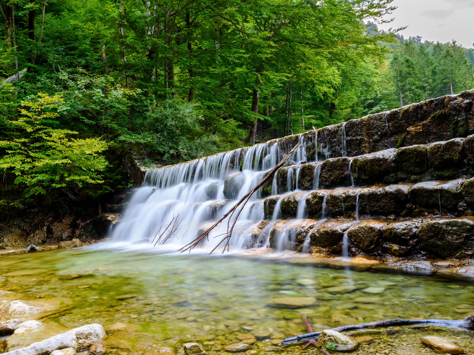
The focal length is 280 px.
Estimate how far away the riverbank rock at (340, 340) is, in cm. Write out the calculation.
Endpoints: (319, 334), (356, 347)
True span: about 25.4 cm
Span in the image = sqrt((356 - 319)^2 + (347 - 334)^2) = 39 px
Depth = focal length * true span / span in the image = 280 * 25.4 / 39 = 182.4 cm
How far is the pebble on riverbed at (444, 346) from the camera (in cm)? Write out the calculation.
Endpoints: (423, 336), (461, 353)
True span: about 25.3 cm
Span in the image = sqrt((461 - 423)^2 + (353 - 336)^2) = 42 px
Depth = focal length * true span / span in the image = 280 * 25.3 / 42 = 168.7 cm
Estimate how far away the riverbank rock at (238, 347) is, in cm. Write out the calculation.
Endpoints: (224, 348), (250, 346)
True span: about 17.7 cm
Span in the image = sqrt((250 - 224)^2 + (348 - 346)^2) = 26 px
Depth = focal length * true span / span in the image = 280 * 17.7 / 26 = 190.6 cm
